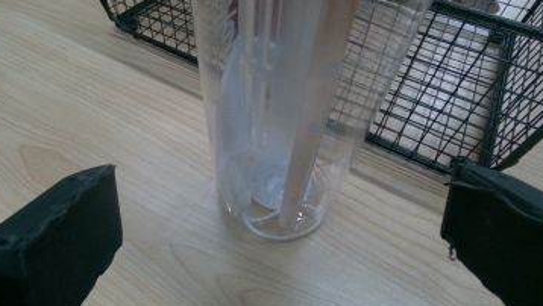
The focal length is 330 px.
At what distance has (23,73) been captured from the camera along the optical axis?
0.828ft

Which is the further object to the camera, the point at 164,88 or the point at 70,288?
the point at 164,88

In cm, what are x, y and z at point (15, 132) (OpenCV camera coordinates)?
(-17.6, -1.4, 21.6)

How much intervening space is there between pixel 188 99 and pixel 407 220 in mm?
171

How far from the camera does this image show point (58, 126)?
0.222m

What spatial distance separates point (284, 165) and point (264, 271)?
0.060 metres

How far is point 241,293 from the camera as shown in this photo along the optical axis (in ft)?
0.543

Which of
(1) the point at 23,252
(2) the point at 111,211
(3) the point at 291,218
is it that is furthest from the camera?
(3) the point at 291,218

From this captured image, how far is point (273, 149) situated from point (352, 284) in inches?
3.33

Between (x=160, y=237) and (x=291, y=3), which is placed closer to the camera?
(x=291, y=3)

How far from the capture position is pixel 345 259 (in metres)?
0.181

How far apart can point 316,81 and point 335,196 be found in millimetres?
100

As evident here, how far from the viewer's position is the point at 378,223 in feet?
0.643

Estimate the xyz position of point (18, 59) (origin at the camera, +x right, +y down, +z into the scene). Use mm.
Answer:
(-211, -78, 262)

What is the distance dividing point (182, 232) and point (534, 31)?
19.0cm

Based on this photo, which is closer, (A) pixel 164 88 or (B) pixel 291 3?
(B) pixel 291 3

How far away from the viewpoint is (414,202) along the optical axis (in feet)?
0.681

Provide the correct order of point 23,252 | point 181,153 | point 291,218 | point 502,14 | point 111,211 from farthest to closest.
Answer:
point 502,14 → point 181,153 → point 291,218 → point 111,211 → point 23,252

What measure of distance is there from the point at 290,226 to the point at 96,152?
0.136m

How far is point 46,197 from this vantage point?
0.064 m

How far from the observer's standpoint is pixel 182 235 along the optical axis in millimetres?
181

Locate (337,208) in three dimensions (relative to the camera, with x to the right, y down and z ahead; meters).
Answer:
(0.039, 0.033, 0.200)

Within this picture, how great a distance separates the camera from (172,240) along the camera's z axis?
17.9 cm
